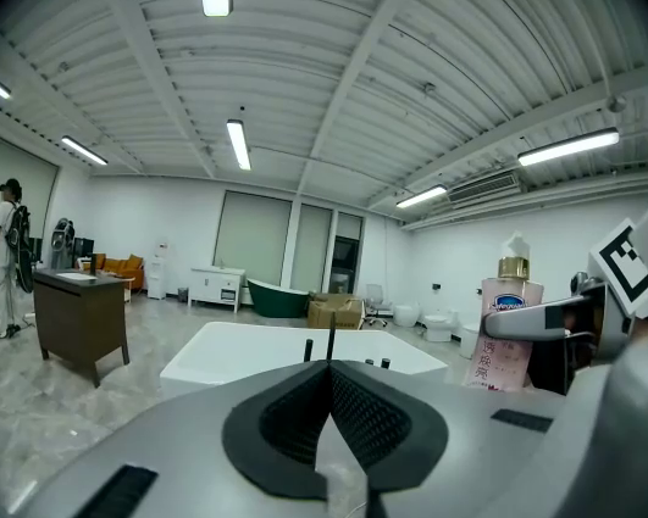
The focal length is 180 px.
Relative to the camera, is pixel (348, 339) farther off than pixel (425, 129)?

no

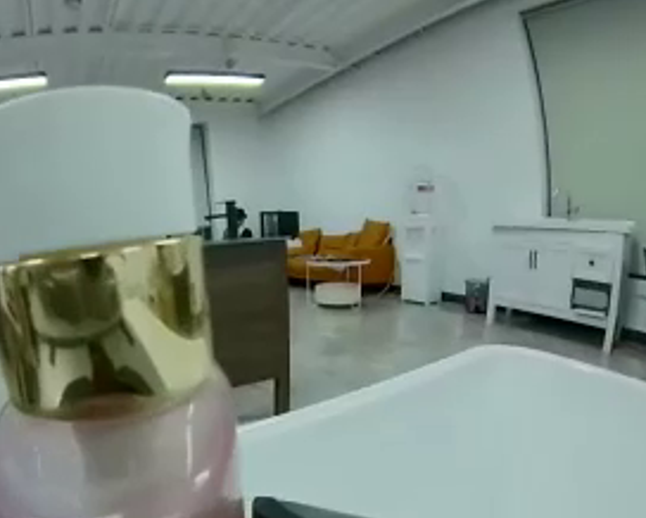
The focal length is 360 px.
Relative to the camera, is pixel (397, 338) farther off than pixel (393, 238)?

no

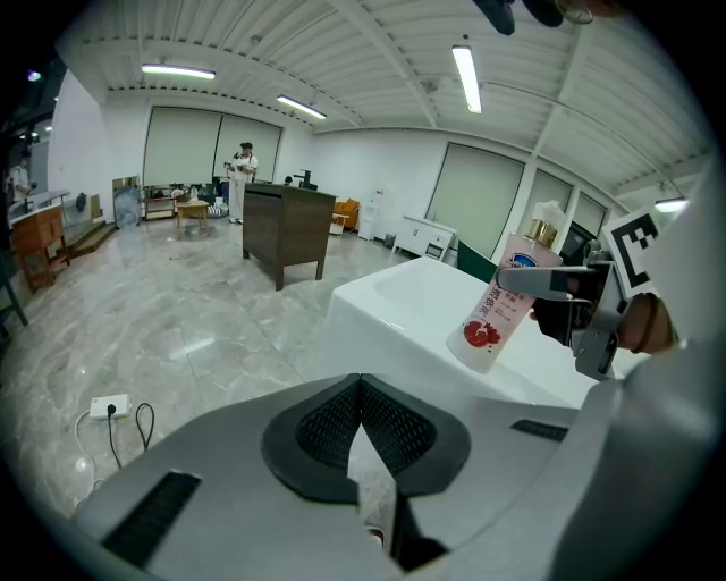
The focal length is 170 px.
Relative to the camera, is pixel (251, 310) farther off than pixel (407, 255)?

no

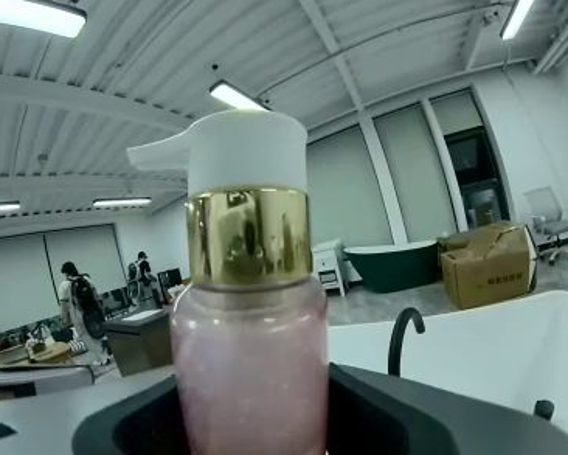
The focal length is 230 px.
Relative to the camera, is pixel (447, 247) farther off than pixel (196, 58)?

yes

